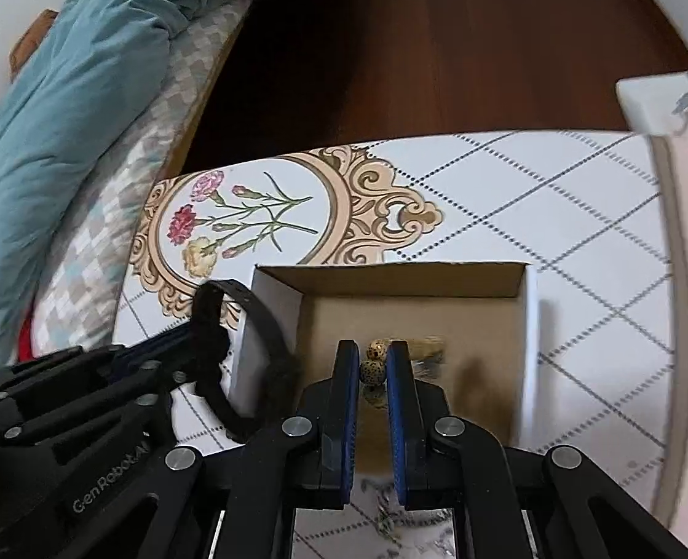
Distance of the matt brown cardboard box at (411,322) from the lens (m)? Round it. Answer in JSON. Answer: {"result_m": 0.27}
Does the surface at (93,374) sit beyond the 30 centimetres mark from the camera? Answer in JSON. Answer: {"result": false}
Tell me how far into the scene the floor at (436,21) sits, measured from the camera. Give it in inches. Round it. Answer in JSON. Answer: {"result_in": 36}
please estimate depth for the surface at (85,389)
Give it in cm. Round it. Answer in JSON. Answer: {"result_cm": 14}
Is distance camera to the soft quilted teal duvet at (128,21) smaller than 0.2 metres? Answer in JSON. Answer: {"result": false}
